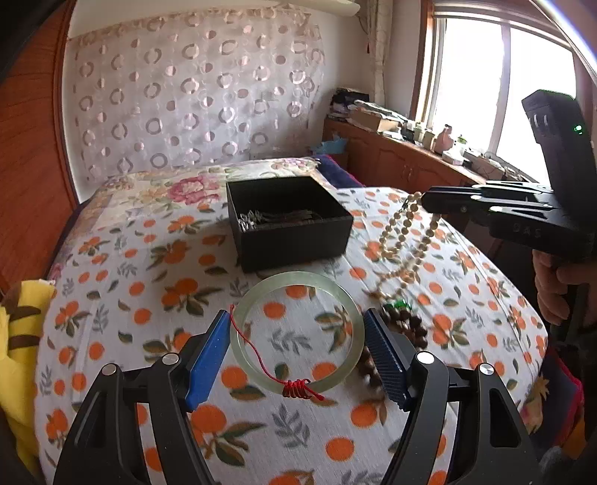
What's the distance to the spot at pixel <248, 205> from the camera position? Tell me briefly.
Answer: It's roughly 318 mm from the lens.
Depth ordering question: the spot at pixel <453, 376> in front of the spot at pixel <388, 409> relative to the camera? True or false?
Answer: true
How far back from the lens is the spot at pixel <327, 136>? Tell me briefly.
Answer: Roughly 2049 mm from the viewpoint.
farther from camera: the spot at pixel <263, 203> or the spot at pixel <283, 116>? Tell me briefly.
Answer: The more distant is the spot at pixel <283, 116>.
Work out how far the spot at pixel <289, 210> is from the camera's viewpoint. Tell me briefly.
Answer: 342 mm or so.
